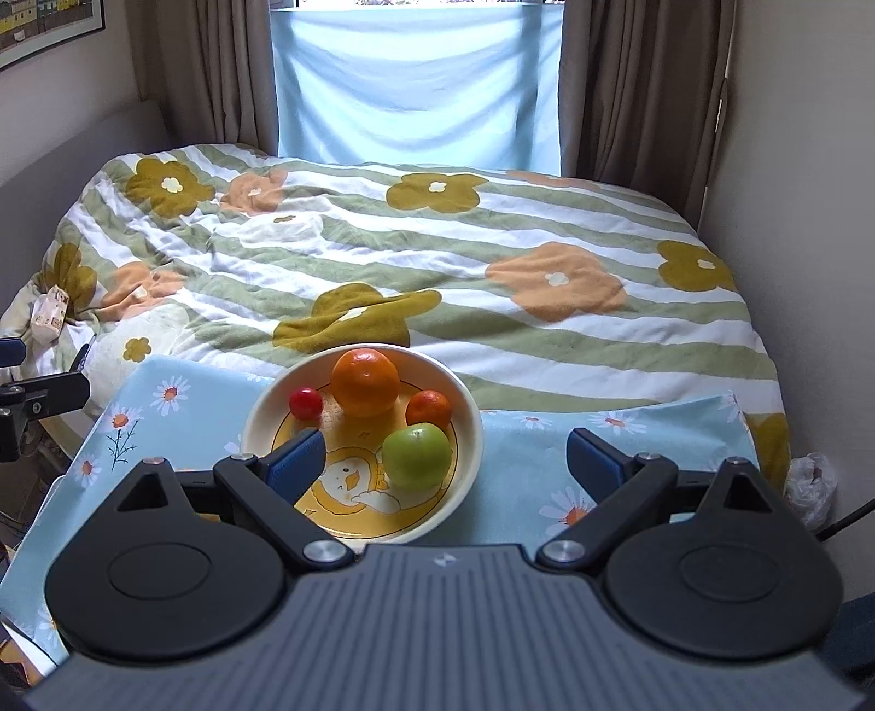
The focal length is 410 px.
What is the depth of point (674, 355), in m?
0.633
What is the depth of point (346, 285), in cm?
81.0
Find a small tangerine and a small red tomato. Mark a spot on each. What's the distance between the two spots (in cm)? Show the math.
Small tangerine: at (429, 407), depth ≈ 32.8 cm
Small red tomato: at (305, 403), depth ≈ 33.9 cm
Offset across the image ≈ 10.9 cm
Depth offset = 33.9 - 32.8 = 1.1 cm
Distance = sqrt(offset across the image^2 + depth offset^2) = sqrt(10.9^2 + 1.1^2) = 11.0 cm
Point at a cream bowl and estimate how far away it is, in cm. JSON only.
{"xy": [470, 432], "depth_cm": 32.1}
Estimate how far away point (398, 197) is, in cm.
105.6
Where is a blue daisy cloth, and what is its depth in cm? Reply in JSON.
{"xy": [628, 432], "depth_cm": 35.1}
